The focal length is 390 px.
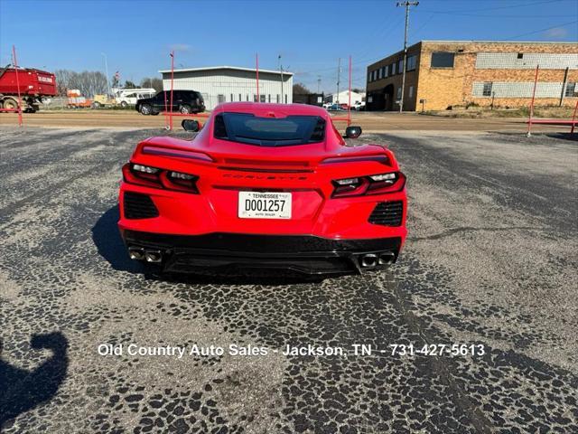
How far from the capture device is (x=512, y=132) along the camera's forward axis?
653 inches

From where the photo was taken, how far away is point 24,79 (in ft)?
87.5

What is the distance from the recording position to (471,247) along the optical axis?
3805 millimetres

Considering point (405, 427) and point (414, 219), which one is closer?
point (405, 427)

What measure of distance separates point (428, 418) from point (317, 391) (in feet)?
1.68

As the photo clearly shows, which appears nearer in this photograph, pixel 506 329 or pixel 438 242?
pixel 506 329

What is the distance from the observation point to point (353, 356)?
2.16 m

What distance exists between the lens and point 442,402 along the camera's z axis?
1.83 meters

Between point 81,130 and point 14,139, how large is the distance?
2.64 metres

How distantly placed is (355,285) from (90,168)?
589 centimetres

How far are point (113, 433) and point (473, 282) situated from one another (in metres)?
2.66

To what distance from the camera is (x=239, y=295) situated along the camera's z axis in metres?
2.78

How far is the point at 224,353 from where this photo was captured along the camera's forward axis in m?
2.15

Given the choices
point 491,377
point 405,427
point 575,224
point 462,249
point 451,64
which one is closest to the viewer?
point 405,427

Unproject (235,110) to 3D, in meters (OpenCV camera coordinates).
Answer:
(-0.50, -1.00, 3.65)

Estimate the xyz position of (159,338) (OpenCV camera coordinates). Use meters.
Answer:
(-0.76, 0.71, 2.26)

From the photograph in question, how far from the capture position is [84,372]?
1.96m

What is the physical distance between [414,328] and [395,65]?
68128mm

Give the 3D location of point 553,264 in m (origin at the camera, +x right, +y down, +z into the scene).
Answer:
(2.33, 0.42, 3.42)

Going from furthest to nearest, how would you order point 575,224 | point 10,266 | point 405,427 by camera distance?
point 575,224 → point 10,266 → point 405,427

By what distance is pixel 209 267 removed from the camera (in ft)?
8.00

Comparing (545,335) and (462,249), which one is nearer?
(545,335)

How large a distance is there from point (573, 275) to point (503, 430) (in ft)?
7.06
